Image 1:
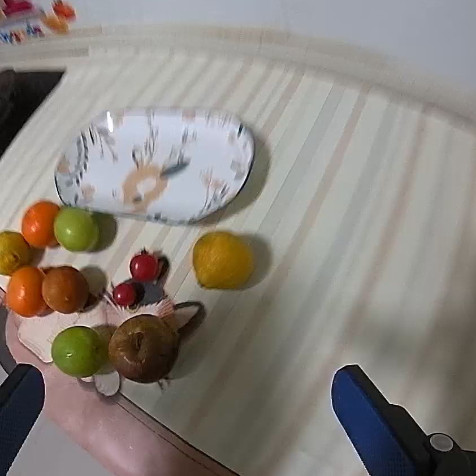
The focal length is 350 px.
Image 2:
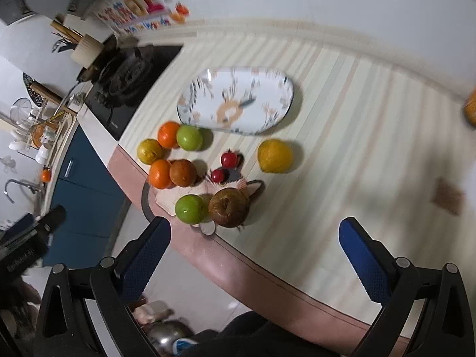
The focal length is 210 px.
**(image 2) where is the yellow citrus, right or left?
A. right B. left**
B. left

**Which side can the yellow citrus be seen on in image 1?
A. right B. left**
B. left

